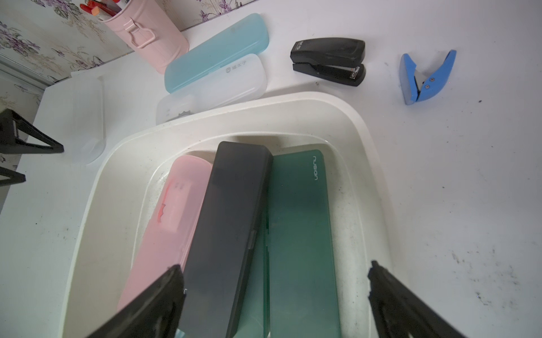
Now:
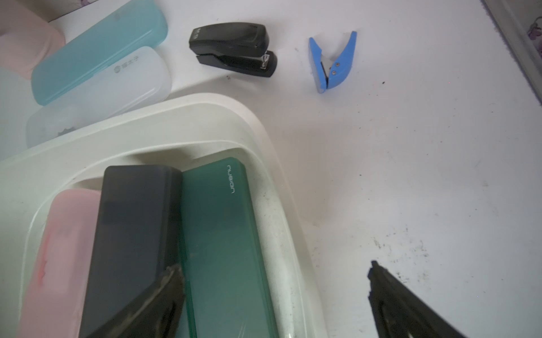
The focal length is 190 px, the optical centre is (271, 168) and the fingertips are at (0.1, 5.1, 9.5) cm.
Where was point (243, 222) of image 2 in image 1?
[321, 207]
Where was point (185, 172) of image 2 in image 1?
[275, 156]
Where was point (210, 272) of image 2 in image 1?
[287, 243]
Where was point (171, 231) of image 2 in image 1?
[262, 201]
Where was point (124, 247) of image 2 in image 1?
[226, 204]
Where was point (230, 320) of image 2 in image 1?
[300, 288]
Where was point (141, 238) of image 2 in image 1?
[240, 200]
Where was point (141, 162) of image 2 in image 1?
[247, 142]
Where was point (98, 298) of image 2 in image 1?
[202, 239]
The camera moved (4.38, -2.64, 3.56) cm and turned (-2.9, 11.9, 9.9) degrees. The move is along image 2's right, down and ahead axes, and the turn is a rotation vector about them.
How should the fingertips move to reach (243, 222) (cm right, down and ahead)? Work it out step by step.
Match in image 1: (321, 207)
Lens distortion: small
Without the rotation = (321, 207) rotated by (2.9, -11.9, -9.9) degrees = (285, 190)
Shift in x = 285 - 243 = 42 px
Pixels from centre = 285 - 271 = 14 px
Depth = (focal length × move right - pixels from centre × move ahead) / shift = (190 × 4.38 - 14 × 3.56) / 42 = (832.2 - 49.84) / 42 = 782.36 / 42 = 18.6 cm
Right of the camera ≈ -2.8 cm
Down from the camera ≈ 4.9 cm
From the fingertips = (right, down, depth) - fingertips = (-2.8, 4.9, 18.6) - (0.1, 5.1, 9.5) = (-2.9, -0.2, 9.1) cm
Between the fingers? no
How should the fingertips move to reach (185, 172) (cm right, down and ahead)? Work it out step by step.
Match in image 1: (275, 156)
Lens distortion: small
Without the rotation = (275, 156) rotated by (2.9, -11.9, -9.9) degrees = (232, 149)
Shift in x = 232 - 185 = 47 px
Pixels from centre = 232 - 271 = -39 px
Depth = (focal length × move right - pixels from centre × move ahead) / shift = (190 × 4.38 - (-39) × 3.56) / 47 = (832.2 - (-138.84)) / 47 = 971.04 / 47 = 20.7 cm
Right of the camera = (x - centre x) × depth / focal length = (185 - 271) × 20.7 / 190 = -9.4 cm
Down from the camera = (y - centre y) × depth / focal length = (172 - 168) × 20.7 / 190 = 0.4 cm
From the fingertips = (right, down, depth) - fingertips = (-9.4, 0.4, 20.7) - (0.1, 5.1, 9.5) = (-9.5, -4.7, 11.2) cm
Between the fingers? no
